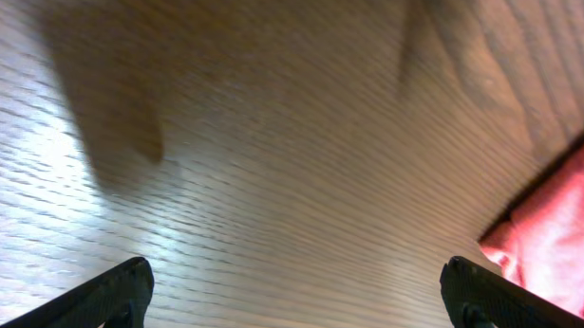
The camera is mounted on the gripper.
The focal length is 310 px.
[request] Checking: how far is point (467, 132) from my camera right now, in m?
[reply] 0.162 m
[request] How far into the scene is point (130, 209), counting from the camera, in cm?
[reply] 12.1 cm
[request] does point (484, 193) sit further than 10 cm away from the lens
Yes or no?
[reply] Yes
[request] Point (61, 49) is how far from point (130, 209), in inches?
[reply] 2.3 in
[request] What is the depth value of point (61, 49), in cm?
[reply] 9.1 cm
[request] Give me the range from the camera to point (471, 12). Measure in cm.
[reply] 12.9 cm
